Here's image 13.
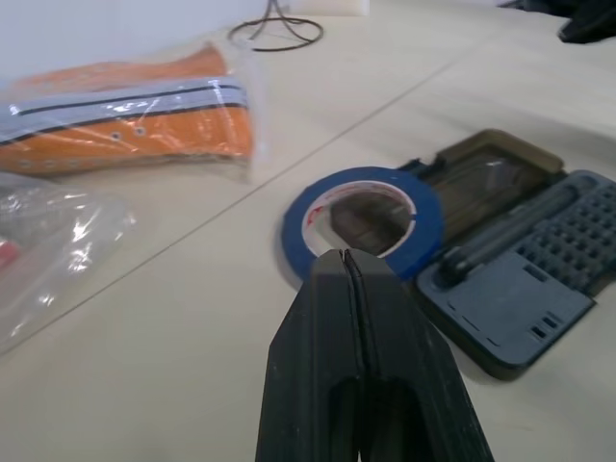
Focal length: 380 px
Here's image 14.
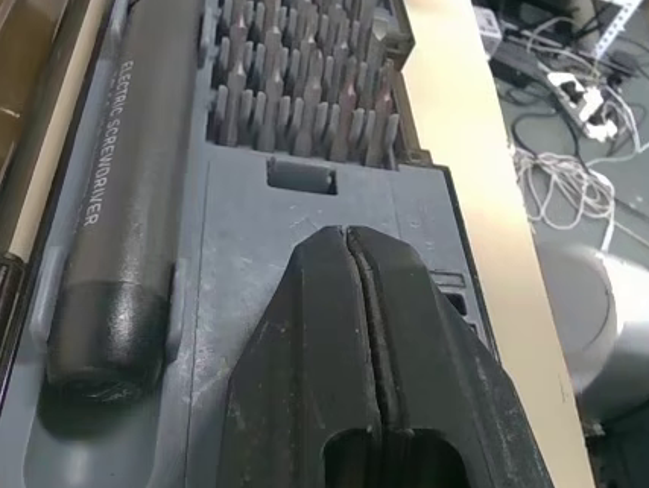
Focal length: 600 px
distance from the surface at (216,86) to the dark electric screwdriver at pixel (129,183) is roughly 1.7 inches
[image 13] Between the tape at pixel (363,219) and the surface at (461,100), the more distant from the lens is the surface at (461,100).
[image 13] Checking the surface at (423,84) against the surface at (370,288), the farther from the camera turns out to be the surface at (423,84).
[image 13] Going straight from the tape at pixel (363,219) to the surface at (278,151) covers 5.0 inches.
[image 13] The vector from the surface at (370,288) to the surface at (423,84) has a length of 17.2 inches.
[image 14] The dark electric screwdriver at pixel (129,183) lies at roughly 3.8 inches from the camera.
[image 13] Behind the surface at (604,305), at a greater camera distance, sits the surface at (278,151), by 5.2 inches.
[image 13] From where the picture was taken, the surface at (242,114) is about 13.0 inches away.
